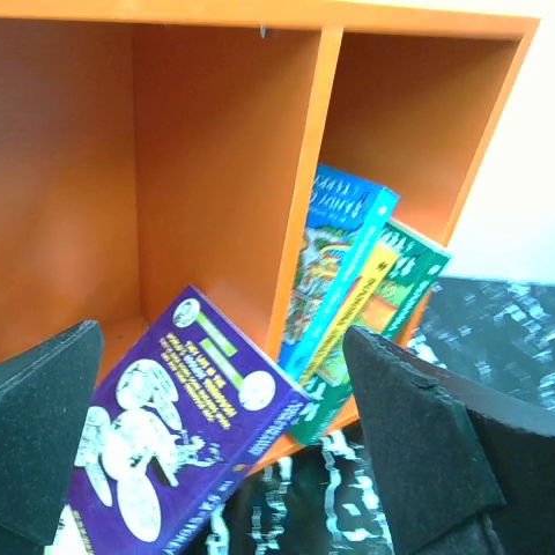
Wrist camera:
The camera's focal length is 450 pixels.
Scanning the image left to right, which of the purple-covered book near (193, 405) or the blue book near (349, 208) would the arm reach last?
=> The blue book
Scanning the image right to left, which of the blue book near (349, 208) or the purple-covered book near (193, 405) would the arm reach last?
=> The purple-covered book
